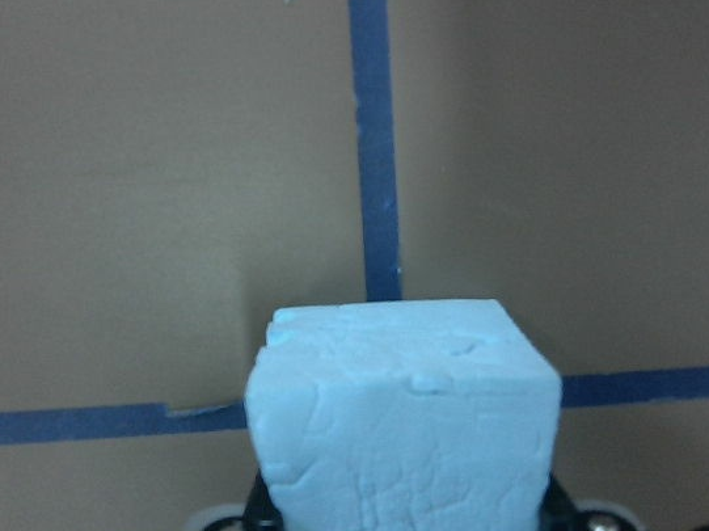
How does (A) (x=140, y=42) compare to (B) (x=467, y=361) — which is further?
(A) (x=140, y=42)

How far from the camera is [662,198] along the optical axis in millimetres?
166

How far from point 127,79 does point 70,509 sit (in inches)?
4.98

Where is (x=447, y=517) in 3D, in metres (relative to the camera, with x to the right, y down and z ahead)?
(0.018, 0.050, 0.121)

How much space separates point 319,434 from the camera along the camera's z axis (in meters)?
0.115

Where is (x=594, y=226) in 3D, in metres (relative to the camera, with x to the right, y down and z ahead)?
(0.066, -0.011, 0.167)

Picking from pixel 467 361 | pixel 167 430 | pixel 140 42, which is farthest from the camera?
pixel 167 430

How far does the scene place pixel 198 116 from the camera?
0.159 meters

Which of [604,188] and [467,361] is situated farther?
[604,188]

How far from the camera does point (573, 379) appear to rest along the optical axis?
177 millimetres

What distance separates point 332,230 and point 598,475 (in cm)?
10.8

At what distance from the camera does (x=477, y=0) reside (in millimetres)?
154

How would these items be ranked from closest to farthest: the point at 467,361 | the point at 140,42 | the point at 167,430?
the point at 467,361
the point at 140,42
the point at 167,430

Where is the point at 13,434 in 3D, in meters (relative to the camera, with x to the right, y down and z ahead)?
(-0.099, 0.049, 0.177)

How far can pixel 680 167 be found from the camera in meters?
0.164

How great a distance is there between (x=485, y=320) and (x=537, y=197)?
0.039 m

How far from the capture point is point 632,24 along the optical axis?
0.156 m

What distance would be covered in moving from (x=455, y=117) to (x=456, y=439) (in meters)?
0.085

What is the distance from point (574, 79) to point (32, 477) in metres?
0.190

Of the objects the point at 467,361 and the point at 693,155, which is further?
the point at 693,155

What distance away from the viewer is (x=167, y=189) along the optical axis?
16.3 cm

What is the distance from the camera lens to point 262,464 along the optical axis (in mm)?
117

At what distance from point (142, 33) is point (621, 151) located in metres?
0.130
